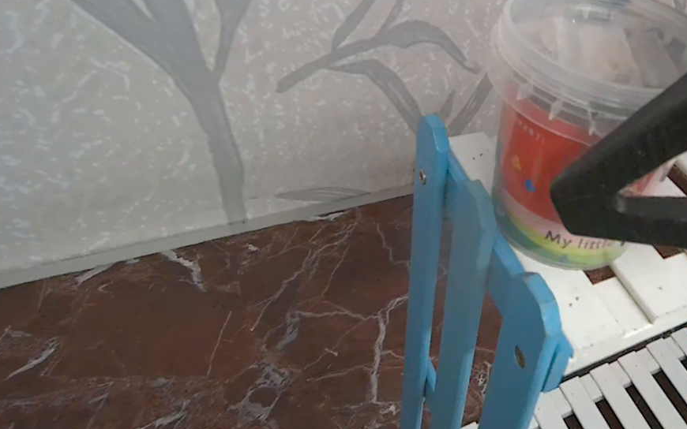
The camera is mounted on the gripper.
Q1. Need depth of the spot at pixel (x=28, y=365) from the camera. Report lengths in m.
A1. 0.494 m.

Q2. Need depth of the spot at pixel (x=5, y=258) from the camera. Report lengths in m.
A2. 0.579 m.

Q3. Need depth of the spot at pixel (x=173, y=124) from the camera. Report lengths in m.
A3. 0.534 m.

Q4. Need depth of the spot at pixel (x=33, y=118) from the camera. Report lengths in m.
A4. 0.504 m.

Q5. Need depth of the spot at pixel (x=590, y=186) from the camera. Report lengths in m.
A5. 0.111 m.

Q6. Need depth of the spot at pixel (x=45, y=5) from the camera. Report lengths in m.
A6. 0.452 m.

